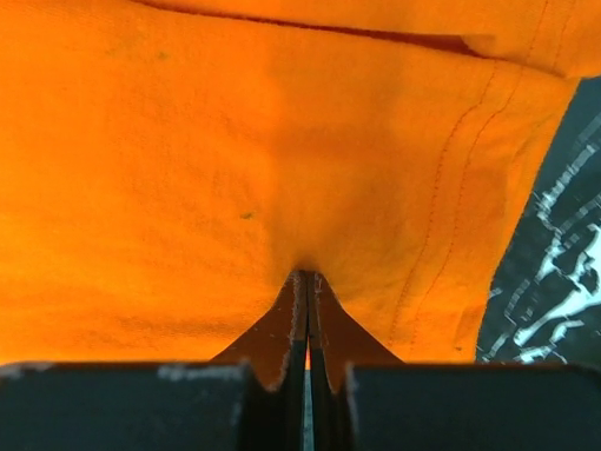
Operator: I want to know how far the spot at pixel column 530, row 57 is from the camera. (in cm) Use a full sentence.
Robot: The spot at pixel column 530, row 57 appears at a camera distance of 12 cm.
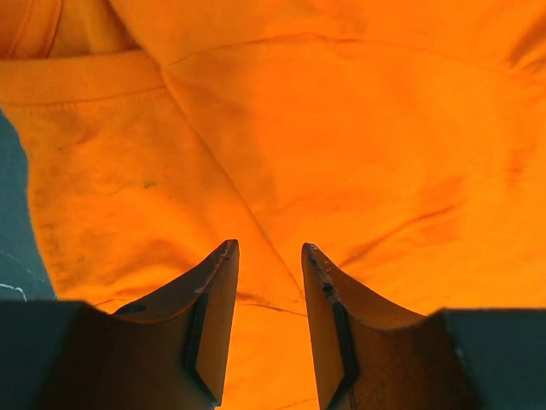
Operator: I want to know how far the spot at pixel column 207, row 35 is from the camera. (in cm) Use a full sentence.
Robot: The spot at pixel column 207, row 35 appears at a camera distance of 14 cm.
